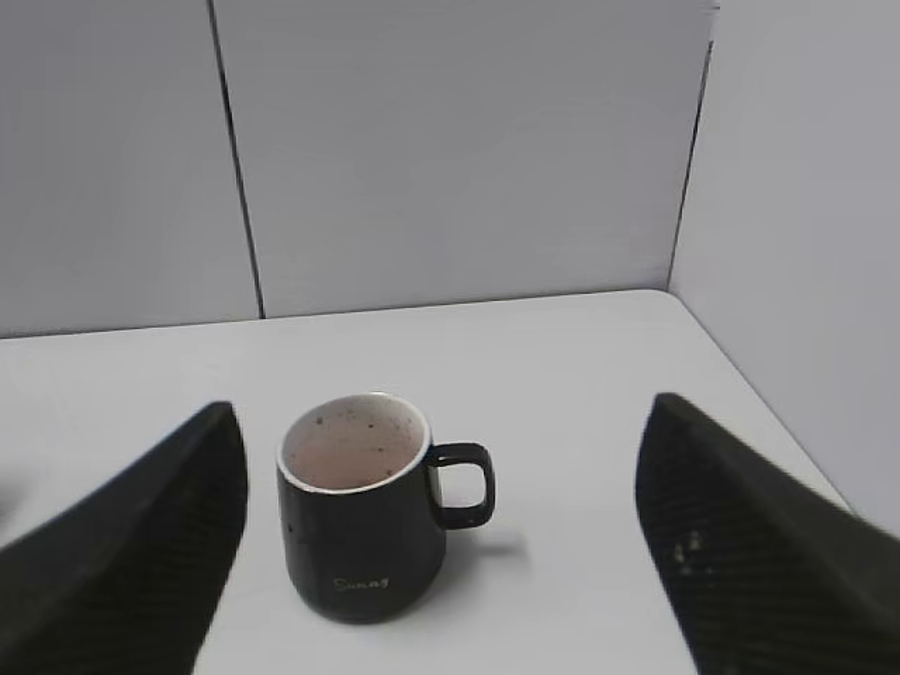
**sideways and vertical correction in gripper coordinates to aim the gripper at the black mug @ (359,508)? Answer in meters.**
0.038 meters to the left, 0.144 meters down.

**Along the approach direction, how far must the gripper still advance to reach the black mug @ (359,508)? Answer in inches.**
Around 6.2 inches.

